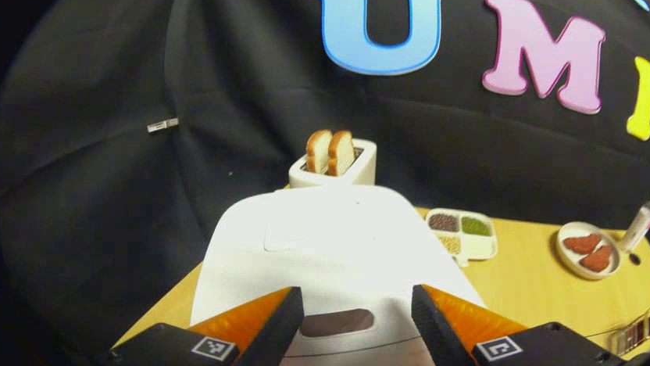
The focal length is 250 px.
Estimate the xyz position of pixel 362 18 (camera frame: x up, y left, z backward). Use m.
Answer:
(0.450, -0.076, -0.474)

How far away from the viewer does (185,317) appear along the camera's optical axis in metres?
0.310

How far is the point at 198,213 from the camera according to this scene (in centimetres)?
82.6

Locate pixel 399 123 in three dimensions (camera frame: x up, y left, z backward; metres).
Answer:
(0.164, -0.178, -0.566)

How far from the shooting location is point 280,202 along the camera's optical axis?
304mm

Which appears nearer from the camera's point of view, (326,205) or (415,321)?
(415,321)

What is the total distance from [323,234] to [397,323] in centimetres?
12.5

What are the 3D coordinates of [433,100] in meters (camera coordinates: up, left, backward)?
(0.219, -0.250, -0.512)

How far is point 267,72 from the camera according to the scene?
60.5cm

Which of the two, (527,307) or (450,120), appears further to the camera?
(450,120)

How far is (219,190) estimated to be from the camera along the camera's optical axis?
81.6cm

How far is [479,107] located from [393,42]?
26.9 cm

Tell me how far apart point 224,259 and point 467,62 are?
2.022ft

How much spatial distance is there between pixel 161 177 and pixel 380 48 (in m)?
0.786

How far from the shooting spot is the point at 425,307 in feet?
0.378

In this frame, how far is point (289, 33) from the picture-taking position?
552 millimetres

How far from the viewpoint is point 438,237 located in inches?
18.02

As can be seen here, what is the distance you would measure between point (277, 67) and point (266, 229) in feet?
1.745

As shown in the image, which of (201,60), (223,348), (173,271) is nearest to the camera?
(223,348)

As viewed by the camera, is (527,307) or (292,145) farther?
(292,145)

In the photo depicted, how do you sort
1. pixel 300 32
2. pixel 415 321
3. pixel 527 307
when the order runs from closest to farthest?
pixel 415 321 < pixel 527 307 < pixel 300 32

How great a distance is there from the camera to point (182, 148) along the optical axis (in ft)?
2.431

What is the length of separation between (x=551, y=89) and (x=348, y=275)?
643 mm
